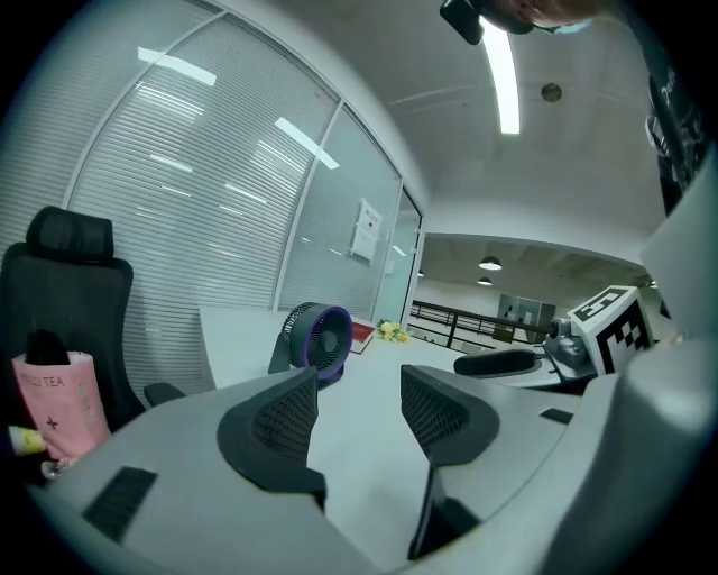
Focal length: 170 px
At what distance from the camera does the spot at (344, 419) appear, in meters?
0.261 meters or so.
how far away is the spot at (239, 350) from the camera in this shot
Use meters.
Close to 0.388 meters.
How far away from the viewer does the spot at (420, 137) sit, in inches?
Looks like 79.3 inches.
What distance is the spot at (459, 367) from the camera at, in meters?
The depth is 0.184 meters.
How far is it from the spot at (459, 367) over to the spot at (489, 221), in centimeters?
approx 285.3 centimeters
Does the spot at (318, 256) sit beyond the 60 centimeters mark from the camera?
yes
